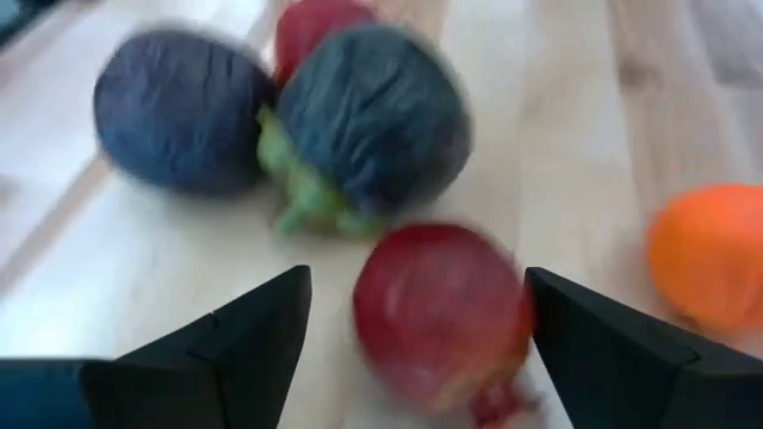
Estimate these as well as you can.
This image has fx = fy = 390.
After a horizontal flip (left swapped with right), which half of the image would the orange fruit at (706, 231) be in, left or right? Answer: left
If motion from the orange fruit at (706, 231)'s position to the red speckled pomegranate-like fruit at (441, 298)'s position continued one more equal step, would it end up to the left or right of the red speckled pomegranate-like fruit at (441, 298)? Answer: left
